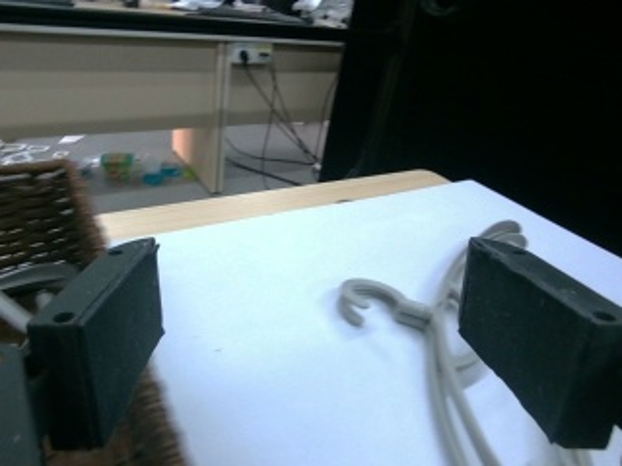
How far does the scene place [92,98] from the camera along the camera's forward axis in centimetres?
157.2

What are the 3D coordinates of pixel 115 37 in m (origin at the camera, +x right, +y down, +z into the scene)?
(-0.720, -0.721, 1.496)

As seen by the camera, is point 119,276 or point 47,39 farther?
point 47,39

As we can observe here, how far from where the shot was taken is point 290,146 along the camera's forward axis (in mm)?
2214

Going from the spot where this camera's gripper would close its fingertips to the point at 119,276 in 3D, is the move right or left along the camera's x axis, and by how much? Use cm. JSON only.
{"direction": "left", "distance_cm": 3.7}

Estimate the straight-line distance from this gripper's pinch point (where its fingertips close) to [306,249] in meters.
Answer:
0.384

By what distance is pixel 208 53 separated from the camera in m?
1.661

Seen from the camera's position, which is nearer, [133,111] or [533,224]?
[533,224]

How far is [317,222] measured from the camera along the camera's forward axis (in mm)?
557

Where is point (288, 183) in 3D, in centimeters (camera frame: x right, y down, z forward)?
(-11.9, -25.4, 216.8)

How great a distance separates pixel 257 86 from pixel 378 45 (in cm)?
57.5

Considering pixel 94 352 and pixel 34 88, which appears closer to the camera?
pixel 94 352

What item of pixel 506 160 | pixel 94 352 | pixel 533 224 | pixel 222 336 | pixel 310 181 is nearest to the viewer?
pixel 94 352

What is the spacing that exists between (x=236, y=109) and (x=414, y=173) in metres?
1.203

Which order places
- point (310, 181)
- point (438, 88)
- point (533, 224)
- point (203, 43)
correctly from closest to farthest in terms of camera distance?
1. point (533, 224)
2. point (438, 88)
3. point (203, 43)
4. point (310, 181)

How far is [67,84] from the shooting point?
1.497 metres

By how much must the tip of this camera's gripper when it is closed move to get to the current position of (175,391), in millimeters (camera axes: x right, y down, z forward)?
(-101, 110, 191)

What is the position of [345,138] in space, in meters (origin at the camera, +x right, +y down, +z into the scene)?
(0.128, -0.364, 1.646)

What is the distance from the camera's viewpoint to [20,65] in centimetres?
137.7

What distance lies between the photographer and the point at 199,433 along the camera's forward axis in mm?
281

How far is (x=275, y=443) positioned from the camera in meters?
0.287

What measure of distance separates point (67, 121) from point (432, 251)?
1.579 m

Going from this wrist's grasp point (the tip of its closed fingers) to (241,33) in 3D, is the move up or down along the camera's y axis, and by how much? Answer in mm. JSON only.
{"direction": "up", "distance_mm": 607}

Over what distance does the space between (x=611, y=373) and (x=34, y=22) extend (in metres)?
1.311

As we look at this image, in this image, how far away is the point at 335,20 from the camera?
151.5 cm

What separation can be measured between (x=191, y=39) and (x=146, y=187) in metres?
0.730

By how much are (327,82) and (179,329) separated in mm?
1717
